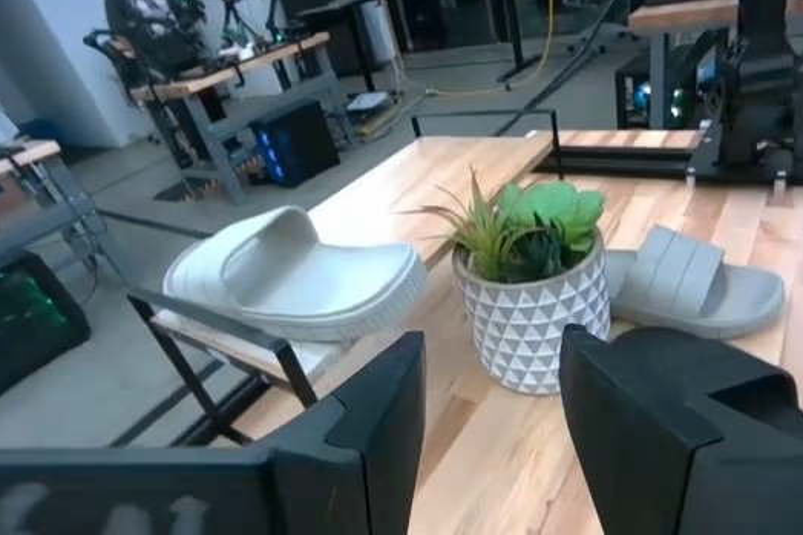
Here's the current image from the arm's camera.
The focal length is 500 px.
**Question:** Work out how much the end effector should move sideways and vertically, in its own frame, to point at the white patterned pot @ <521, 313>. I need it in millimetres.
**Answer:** 52 millimeters right; 119 millimeters down

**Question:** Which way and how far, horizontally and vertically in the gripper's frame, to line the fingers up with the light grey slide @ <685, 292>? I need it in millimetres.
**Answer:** 214 millimeters right; 126 millimeters down

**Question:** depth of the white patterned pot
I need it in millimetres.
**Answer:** 402 millimeters

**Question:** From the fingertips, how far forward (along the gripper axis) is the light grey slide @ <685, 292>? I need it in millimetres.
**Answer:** 328 millimeters

